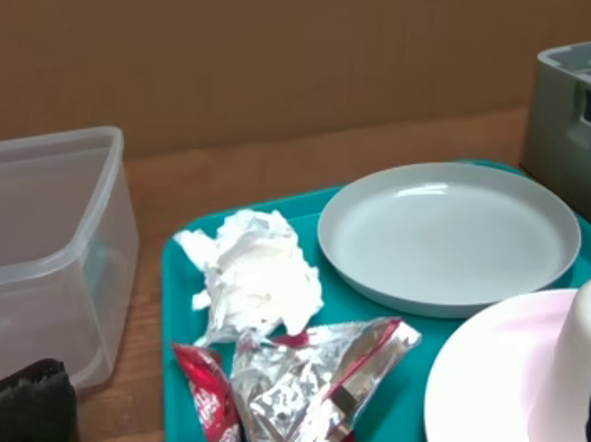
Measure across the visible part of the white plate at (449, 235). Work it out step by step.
True span ≈ 18.5 cm
Edge pixels: (320, 240), (580, 240)
Apparent span = 580 − 320 = 260 px
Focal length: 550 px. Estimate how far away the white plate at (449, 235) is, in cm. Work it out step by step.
Distance = focal length × true span / apparent span = 550 × 18.5 / 260 = 39.1 cm
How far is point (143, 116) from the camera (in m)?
0.595
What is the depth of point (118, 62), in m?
0.566
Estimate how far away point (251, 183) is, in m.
0.533
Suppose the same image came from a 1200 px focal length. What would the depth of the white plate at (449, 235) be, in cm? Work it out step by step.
Distance = focal length × true span / apparent span = 1200 × 18.5 / 260 = 85.4 cm
